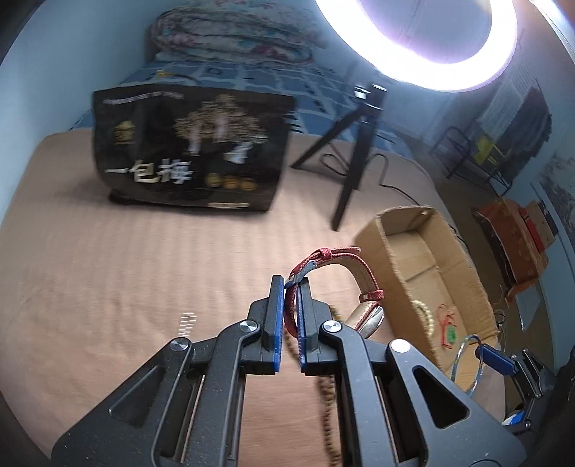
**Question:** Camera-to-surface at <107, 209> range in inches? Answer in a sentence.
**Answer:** The distance between the lens and the surface at <107, 209> is 8.7 inches.

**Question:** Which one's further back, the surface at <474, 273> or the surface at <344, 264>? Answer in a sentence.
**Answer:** Between the surface at <344, 264> and the surface at <474, 273>, the one that lies farther from the camera is the surface at <474, 273>.

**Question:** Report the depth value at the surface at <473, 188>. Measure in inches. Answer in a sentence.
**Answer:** Looking through the camera, the surface at <473, 188> is about 63.8 inches away.

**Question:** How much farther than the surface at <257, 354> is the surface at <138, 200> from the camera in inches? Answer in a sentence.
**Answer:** Depth-wise, the surface at <138, 200> exceeds the surface at <257, 354> by 7.0 inches.

